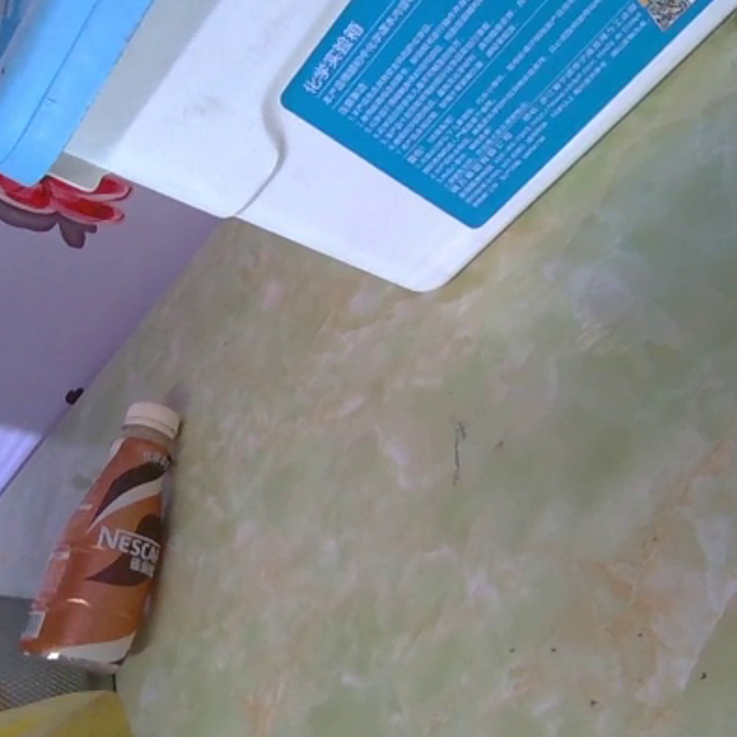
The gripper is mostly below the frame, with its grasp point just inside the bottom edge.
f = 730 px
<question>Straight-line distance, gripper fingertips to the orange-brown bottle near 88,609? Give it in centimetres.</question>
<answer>38.1 centimetres</answer>
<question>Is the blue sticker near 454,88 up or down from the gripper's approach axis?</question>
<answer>up</answer>
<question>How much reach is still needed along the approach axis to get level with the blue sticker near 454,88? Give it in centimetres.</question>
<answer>20.5 centimetres</answer>
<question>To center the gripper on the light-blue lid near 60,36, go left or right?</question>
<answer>left</answer>
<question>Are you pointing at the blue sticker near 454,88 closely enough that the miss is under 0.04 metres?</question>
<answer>no</answer>
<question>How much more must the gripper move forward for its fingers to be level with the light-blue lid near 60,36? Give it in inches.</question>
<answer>5.5 inches</answer>
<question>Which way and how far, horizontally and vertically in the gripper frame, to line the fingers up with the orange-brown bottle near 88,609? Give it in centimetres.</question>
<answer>left by 21.6 centimetres, down by 18.4 centimetres</answer>
